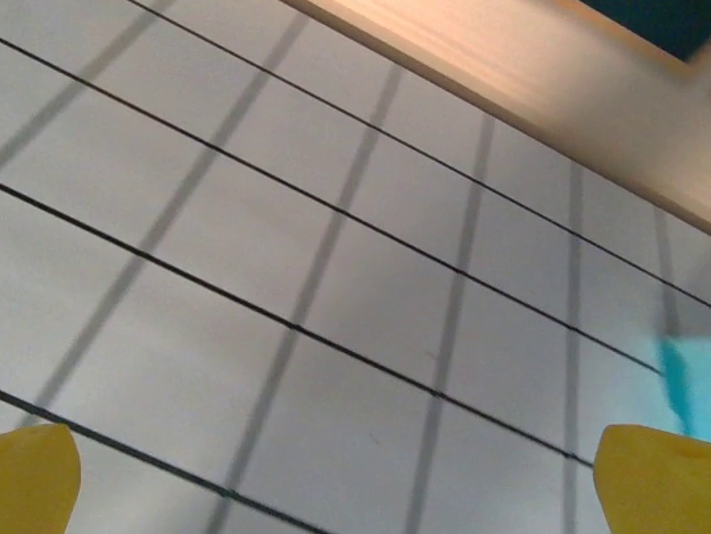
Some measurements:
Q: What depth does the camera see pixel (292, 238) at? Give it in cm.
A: Approximately 34.9cm
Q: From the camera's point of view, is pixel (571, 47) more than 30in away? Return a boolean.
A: False
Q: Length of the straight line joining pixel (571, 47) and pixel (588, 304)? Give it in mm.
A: Approximately 232mm
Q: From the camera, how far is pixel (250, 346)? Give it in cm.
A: Approximately 30.0cm
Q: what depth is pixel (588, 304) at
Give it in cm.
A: Approximately 43.0cm
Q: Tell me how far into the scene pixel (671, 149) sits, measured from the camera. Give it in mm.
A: Approximately 524mm
